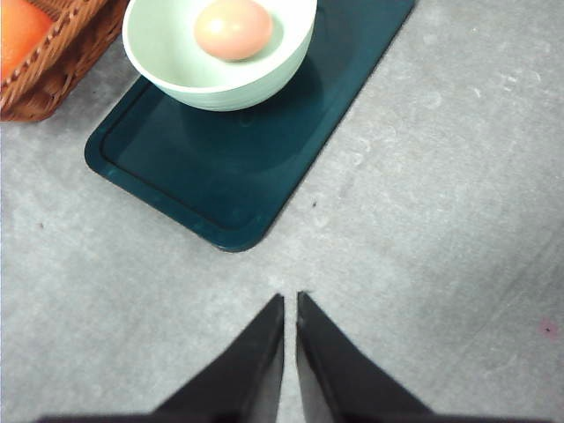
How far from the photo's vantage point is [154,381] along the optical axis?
0.251 metres

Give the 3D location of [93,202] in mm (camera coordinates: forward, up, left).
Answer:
(301, 6, 147)

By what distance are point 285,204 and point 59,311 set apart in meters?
0.171

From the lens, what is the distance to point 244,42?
0.935 ft

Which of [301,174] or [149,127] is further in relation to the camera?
[149,127]

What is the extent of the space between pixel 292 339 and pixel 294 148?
0.133 meters

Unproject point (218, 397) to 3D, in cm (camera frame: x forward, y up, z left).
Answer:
(7.1, -3.3, 1.3)

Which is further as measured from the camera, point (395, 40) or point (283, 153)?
point (395, 40)

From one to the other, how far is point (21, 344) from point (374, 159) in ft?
0.899

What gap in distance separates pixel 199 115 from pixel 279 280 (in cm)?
14.5

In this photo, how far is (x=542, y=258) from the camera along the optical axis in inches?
9.71

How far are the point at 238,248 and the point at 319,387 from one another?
19.1 centimetres

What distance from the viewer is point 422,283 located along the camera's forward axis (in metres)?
0.251

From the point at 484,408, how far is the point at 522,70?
0.232 meters

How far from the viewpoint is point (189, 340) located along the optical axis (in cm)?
25.7

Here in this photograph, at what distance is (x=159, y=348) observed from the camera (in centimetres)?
25.8

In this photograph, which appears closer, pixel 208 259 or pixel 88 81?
pixel 208 259

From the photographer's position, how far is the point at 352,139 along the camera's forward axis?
0.957ft

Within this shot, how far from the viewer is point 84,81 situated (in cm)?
34.4

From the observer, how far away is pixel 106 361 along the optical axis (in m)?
0.259

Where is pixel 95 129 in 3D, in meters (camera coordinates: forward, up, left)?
(0.316, 0.063, 0.153)

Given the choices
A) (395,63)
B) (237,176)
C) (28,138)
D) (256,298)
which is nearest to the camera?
(256,298)

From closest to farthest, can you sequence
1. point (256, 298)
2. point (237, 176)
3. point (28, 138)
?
point (256, 298) < point (237, 176) < point (28, 138)
